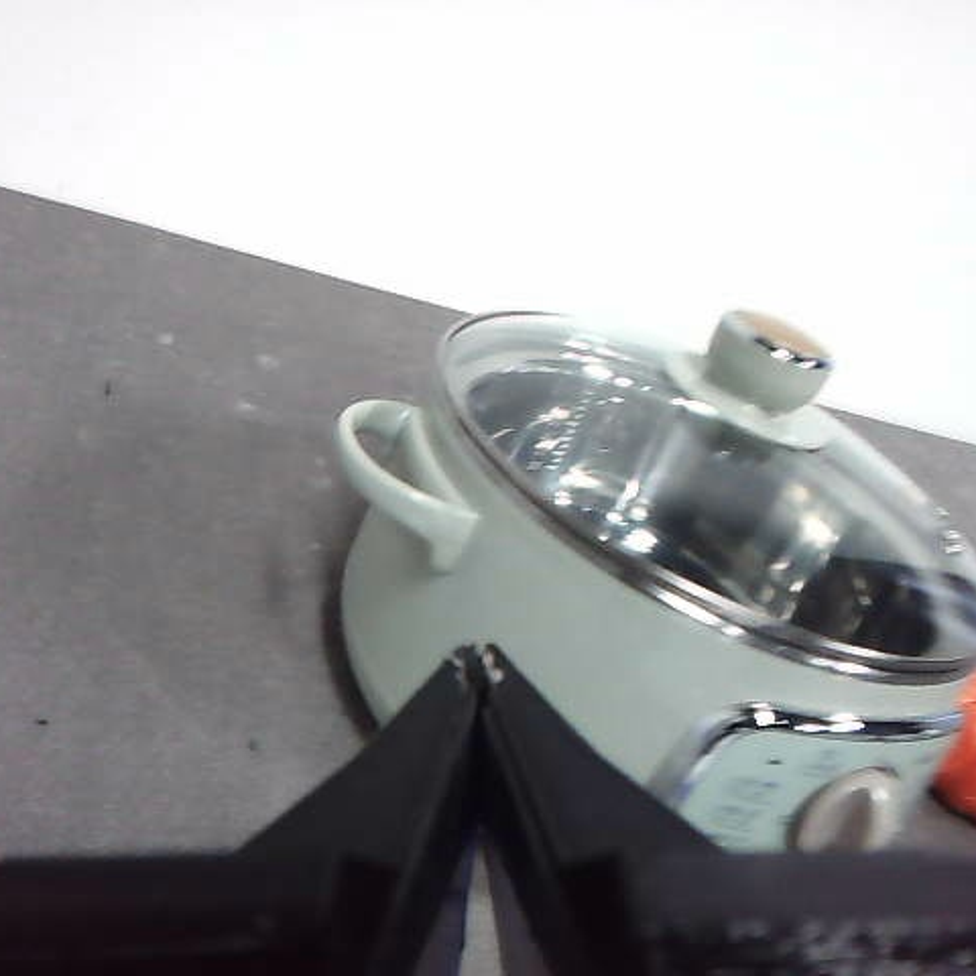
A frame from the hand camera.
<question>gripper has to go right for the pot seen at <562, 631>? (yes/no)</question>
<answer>Yes.</answer>
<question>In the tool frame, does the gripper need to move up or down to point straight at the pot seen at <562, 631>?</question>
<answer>Down.</answer>
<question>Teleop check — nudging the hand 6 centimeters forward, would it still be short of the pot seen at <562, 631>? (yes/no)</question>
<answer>Yes.</answer>
